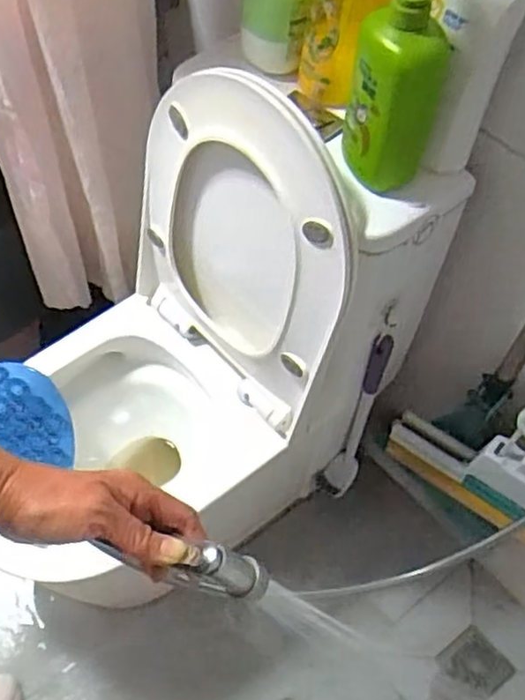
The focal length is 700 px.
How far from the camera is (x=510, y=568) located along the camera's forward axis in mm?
1344

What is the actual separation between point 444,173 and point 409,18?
0.192 metres

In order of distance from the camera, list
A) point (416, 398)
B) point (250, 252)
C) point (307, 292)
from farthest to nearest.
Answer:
point (416, 398) > point (250, 252) > point (307, 292)

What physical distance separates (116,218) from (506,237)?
576 millimetres

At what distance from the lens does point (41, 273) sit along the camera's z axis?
1229mm

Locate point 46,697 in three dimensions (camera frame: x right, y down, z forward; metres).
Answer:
(-0.388, 0.624, 1.178)

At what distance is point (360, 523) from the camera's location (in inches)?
59.12

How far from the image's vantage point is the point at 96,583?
1.278 m

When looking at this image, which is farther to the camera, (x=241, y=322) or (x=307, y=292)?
(x=241, y=322)

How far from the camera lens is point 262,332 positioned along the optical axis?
41.70 inches

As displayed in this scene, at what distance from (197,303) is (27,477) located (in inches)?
26.25

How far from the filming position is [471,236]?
0.915m

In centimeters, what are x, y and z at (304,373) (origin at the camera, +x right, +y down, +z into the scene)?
(5.1, 3.1, 89.7)

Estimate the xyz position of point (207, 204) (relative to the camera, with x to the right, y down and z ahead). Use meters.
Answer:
(-0.073, -0.185, 0.905)

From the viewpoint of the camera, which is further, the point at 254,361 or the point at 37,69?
the point at 254,361

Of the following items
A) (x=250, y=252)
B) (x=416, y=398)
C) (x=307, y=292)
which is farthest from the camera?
(x=416, y=398)

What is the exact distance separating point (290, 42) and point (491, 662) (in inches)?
42.32

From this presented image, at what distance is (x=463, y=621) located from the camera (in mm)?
1302

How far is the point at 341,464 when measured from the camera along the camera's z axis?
1.318 meters

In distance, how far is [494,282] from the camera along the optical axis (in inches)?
37.53

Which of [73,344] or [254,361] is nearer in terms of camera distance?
[254,361]

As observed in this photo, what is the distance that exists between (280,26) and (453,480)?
0.657 m

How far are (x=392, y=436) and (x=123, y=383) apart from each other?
455 millimetres
